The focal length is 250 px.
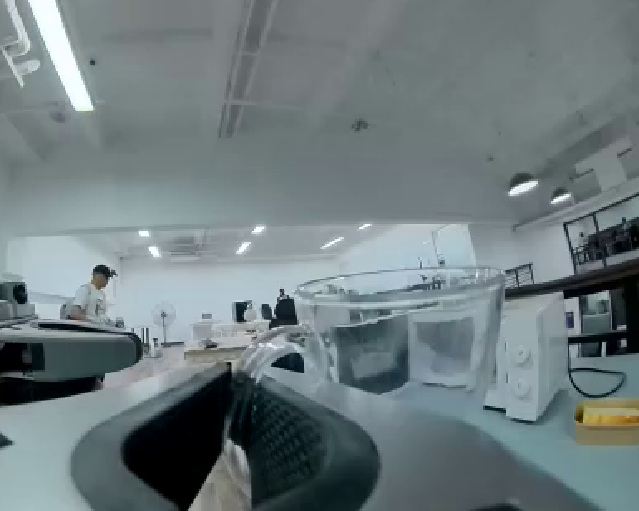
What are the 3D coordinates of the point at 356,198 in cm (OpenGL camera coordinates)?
(57.0, 85.6, -385.2)

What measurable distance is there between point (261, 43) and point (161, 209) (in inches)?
82.96

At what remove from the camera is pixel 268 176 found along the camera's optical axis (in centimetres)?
320.4

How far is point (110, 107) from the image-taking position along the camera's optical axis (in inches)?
73.75

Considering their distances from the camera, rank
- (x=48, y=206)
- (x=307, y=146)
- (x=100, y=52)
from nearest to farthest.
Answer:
1. (x=100, y=52)
2. (x=48, y=206)
3. (x=307, y=146)

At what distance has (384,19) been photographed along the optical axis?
6.614 ft

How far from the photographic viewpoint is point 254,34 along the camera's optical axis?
1.747 metres

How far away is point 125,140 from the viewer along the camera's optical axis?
234.1 cm

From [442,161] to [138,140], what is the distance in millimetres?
5395

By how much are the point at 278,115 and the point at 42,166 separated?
3.270 meters

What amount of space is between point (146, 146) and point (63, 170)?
1.156m

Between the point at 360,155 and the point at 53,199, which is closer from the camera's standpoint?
the point at 53,199

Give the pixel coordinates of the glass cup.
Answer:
(400, 329)

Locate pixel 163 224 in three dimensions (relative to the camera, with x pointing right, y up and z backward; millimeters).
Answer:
(-1785, 347, -2501)

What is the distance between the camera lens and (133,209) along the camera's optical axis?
2334 millimetres

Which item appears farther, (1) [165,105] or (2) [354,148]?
(2) [354,148]

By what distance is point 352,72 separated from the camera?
2632 millimetres

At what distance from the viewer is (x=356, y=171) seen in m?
3.886
